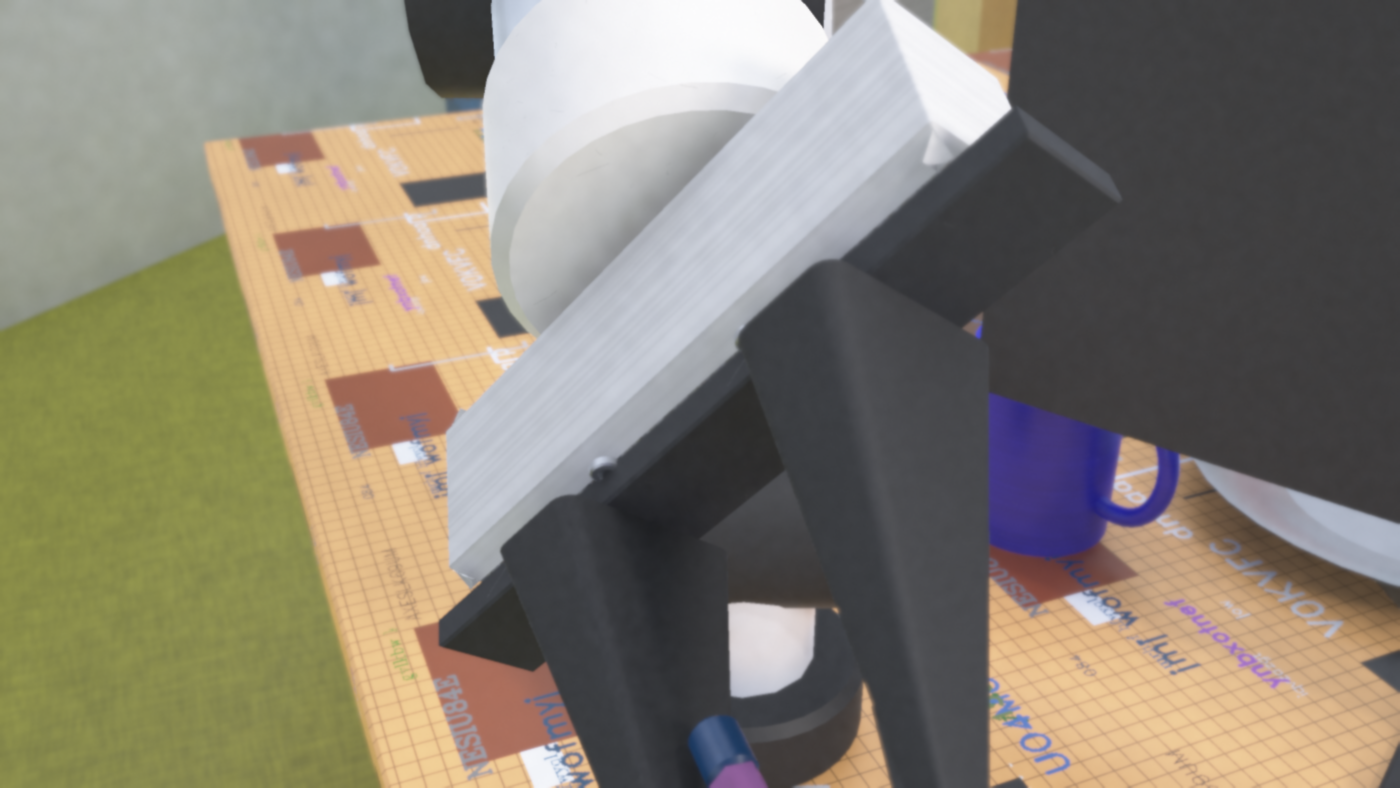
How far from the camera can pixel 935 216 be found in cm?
16.6

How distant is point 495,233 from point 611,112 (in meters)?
0.030

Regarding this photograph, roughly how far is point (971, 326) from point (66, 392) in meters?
2.143

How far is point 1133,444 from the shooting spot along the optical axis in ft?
2.507

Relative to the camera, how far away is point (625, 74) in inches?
8.05

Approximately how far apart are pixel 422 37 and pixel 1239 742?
45.1 centimetres

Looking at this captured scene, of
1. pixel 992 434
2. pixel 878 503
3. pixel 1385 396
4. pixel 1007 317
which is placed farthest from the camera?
pixel 992 434

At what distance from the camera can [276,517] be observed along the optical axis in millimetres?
2065

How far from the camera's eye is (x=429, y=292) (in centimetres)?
95.5

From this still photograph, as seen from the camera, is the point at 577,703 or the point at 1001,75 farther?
the point at 1001,75

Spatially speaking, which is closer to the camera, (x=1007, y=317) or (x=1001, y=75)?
(x=1007, y=317)

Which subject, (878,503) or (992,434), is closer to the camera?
(878,503)

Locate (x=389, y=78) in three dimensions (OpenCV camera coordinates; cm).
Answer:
(-82.1, -83.4, 350.4)

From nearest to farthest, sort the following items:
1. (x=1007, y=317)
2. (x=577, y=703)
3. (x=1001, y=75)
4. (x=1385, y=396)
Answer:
(x=577, y=703)
(x=1385, y=396)
(x=1007, y=317)
(x=1001, y=75)

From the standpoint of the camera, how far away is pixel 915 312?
0.176 meters

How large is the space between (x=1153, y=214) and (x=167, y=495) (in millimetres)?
1925

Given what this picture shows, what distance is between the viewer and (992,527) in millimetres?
672

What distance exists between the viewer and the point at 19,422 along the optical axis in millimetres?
2331

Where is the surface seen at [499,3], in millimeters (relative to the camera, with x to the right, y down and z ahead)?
(-39, -76, 259)

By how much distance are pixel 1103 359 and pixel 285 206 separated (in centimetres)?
77.7

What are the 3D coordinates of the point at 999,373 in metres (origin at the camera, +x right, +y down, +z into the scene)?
(0.131, -0.009, 0.581)

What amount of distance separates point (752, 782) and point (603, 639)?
0.030 metres

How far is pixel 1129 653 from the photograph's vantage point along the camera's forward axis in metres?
0.601
